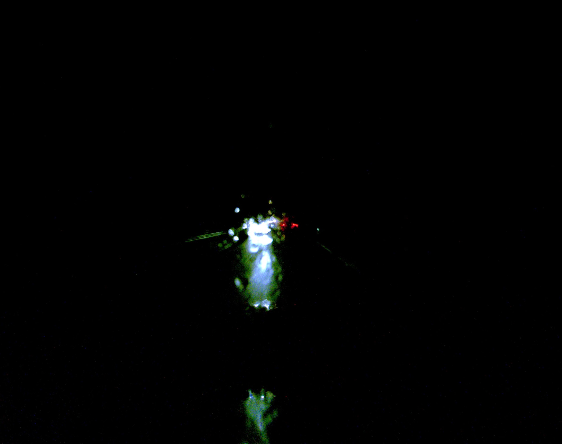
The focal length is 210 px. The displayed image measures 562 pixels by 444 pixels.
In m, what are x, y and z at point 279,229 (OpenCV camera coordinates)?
(-0.82, 1.21, 31.20)

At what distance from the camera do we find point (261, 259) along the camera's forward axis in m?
7.99

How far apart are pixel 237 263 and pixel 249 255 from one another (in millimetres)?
1858

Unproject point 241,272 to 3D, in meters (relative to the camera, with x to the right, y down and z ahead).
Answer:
(-1.34, 1.56, 6.47)

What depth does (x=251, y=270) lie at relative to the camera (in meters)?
6.48

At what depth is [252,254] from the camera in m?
9.54

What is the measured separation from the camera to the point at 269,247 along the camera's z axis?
11.8 m

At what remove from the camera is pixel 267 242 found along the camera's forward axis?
14.2m

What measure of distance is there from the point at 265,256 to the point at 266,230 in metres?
17.1

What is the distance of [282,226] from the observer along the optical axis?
3128 centimetres

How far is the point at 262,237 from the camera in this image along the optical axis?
2564 centimetres

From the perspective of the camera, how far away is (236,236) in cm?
2270

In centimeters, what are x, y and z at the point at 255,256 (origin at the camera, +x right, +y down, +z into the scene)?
(-120, 147, 871)

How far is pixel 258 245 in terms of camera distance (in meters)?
12.3
